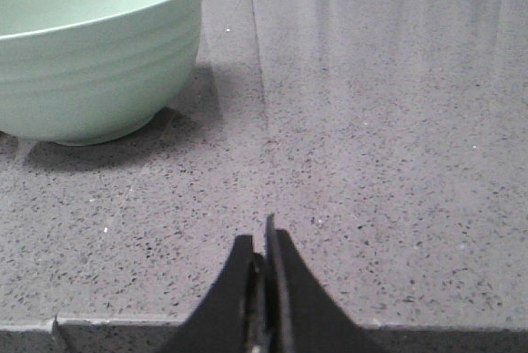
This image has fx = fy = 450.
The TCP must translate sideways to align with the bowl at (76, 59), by 10.4 cm left.
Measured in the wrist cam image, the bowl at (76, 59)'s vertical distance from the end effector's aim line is 2.6 cm up.
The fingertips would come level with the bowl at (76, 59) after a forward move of 15.5 cm.
